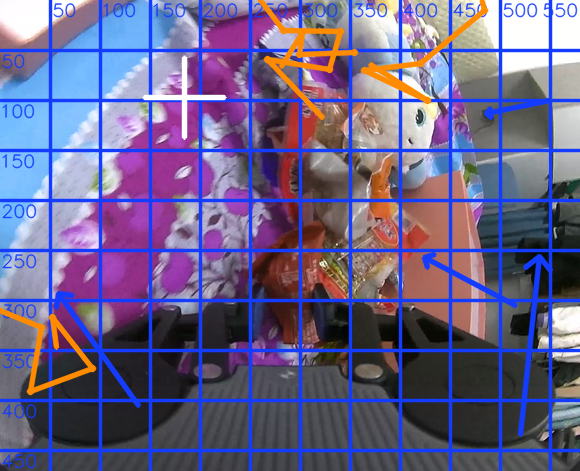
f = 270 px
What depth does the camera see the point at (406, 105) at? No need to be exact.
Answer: Around 26 cm
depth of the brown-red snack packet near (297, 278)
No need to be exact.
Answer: Around 15 cm
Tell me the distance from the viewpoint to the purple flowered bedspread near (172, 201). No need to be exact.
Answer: Around 15 cm
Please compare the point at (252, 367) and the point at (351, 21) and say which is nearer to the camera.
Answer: The point at (252, 367)
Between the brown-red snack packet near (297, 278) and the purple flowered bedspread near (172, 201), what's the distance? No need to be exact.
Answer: Around 8 cm
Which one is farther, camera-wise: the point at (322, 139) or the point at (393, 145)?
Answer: The point at (393, 145)
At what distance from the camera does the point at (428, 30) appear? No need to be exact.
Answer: Around 97 cm
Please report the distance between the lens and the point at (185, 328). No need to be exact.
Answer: Around 9 cm
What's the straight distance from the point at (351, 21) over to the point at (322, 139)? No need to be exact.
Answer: Around 20 cm
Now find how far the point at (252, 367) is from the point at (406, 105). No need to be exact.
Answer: Around 30 cm
